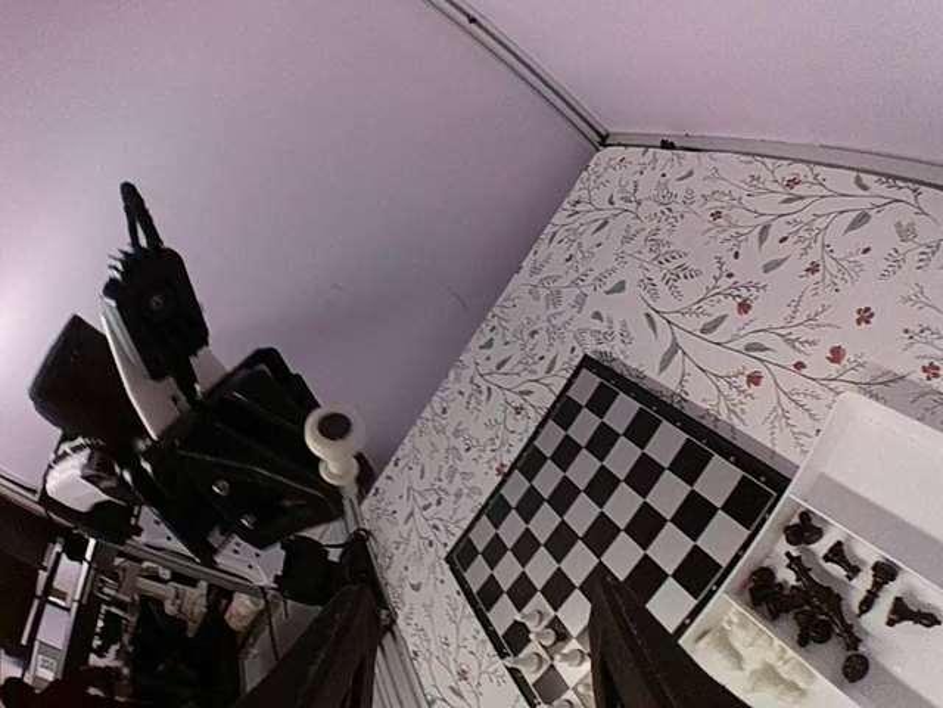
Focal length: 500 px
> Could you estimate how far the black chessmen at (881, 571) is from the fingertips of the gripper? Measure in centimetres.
29.2
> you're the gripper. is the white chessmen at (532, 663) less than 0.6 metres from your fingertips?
Yes.
